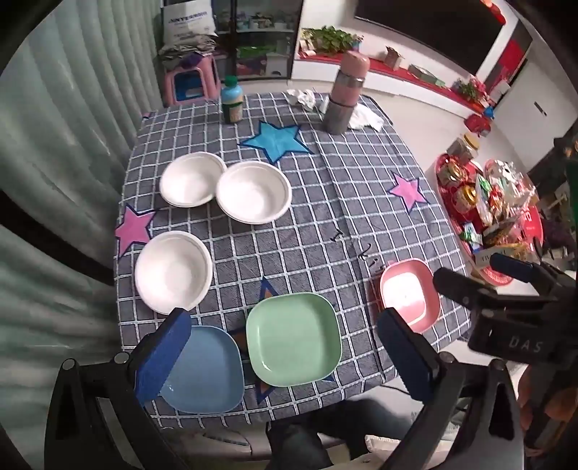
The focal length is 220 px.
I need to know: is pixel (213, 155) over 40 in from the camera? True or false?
False.

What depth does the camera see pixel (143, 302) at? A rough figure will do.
31 cm.

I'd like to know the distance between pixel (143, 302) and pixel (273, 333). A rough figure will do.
22 cm.

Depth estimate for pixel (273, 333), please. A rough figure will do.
32 cm.

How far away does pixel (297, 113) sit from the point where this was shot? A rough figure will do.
52 cm.

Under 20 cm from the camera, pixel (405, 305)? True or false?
False.

